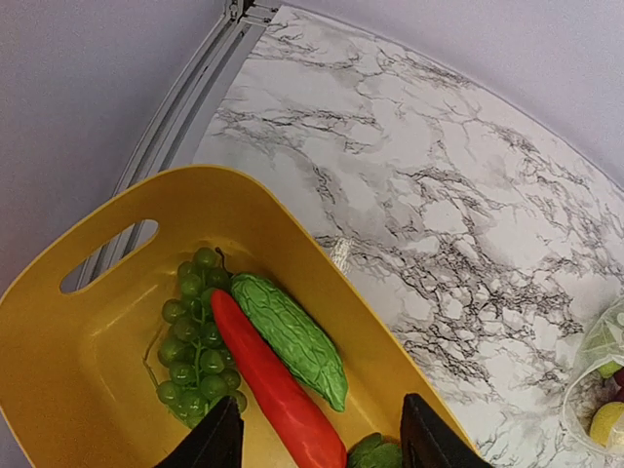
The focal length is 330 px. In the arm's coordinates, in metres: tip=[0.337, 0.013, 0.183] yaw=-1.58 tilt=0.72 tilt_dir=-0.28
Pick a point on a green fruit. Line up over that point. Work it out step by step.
Green fruit: at (302, 345)
Going straight down, the gripper lands at: (278, 362)
Error right in the picture ~ 0.018 m
Error up in the picture ~ 0.012 m
Picture right, in the arm's axes = (cos(yaw), sin(yaw)) = (cos(-1.58), sin(-1.58)) = (-0.009, -1.000)
Picture up, in the arm's axes = (-sin(yaw), cos(yaw)) = (1.000, -0.009)
Move = error right * picture right + error up * picture up = 0.018 * (-0.009, -1.000) + 0.012 * (1.000, -0.009) = (0.012, -0.018) m
Target = tip + move = (0.337, 0.013) + (0.012, -0.018) = (0.349, -0.005) m
Length of the move = sqrt(0.012**2 + (-0.018)**2) = 0.022 m
Lined up to begin with (within 0.02 m)? 0.022 >= 0.02, so no
